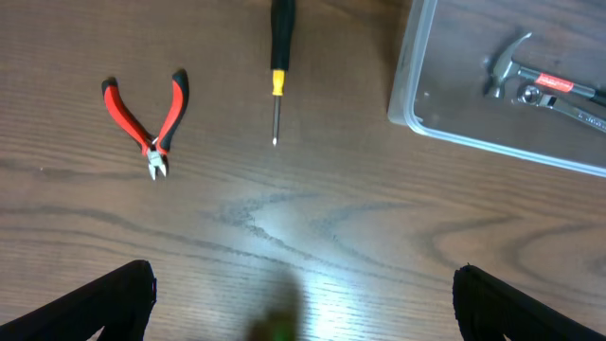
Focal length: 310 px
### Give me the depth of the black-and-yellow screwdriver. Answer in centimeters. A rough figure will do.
Roughly 30 cm from the viewpoint.

